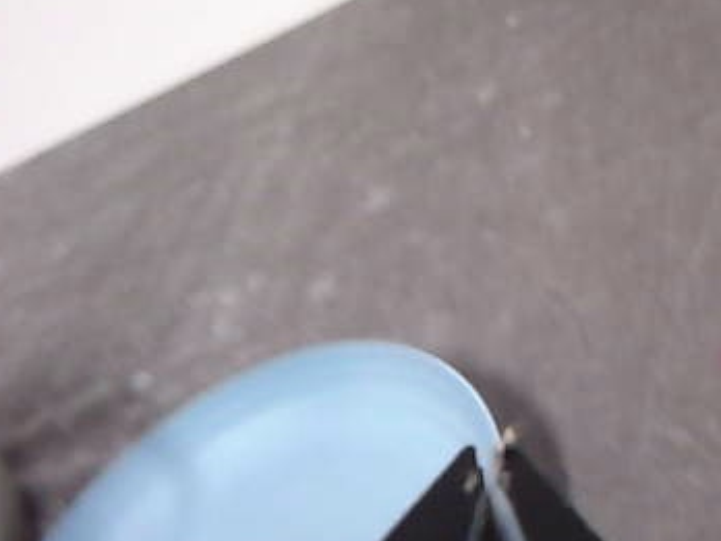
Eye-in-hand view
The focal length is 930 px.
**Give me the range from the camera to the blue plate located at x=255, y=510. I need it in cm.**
Approximately 35.0 cm.

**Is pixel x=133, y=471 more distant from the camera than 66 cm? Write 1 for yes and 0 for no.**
0

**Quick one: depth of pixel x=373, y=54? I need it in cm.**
The depth is 64.5 cm.

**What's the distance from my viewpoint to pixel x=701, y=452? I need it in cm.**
Close to 26.0 cm.

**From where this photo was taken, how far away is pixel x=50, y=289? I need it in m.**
0.631 m.

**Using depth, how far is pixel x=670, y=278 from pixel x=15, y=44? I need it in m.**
That's roughly 0.688 m.

